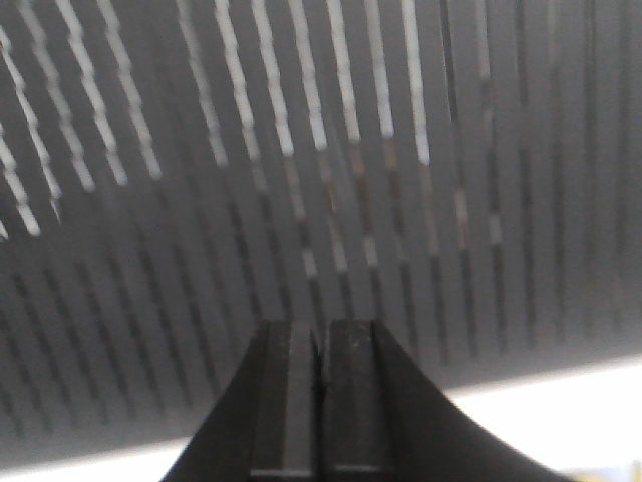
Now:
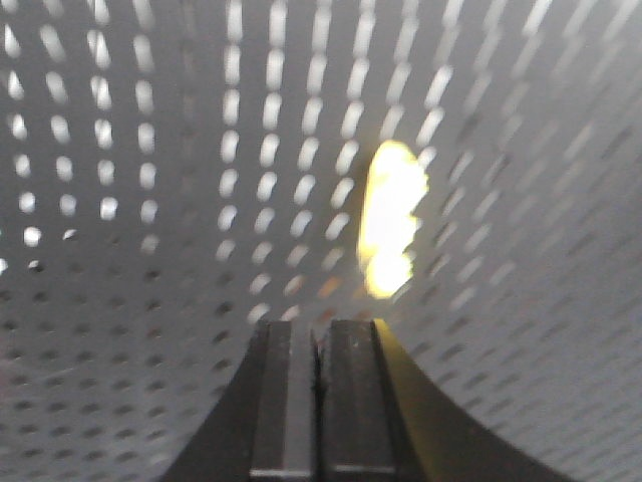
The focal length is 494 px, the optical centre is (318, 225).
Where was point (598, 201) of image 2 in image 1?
out of view
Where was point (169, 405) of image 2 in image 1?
[168, 142]
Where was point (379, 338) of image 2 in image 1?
on the gripper
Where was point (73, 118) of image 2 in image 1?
out of view
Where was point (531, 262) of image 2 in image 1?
out of view
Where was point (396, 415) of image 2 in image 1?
on the gripper
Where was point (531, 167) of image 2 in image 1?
out of view
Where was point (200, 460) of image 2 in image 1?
on the gripper
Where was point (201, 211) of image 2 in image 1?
out of view
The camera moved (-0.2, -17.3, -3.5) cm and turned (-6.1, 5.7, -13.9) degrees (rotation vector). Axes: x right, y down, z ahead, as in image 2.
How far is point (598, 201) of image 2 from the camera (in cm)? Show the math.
Same point in image 1: out of view, so can't triangulate
Depth: about 21.6 cm
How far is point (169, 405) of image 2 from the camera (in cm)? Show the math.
Same point in image 1: (168, 142)
Lens distortion: small
Corrected for the turn = (168, 142) rotated by (6.1, -5.7, 13.9) degrees = (141, 41)
Parallax in y = 41 - 405 = -364 px
Pixels from centre = 41 - 225 = -184 px
Depth = (focal length * move down - pixels from centre * move ahead) / parallax = (494 * (-17.3) - (-184) * (-3.5)) / (-364) = (-8546.2 - 644) / (-364) = -9190.2 / (-364) = 25.2 cm
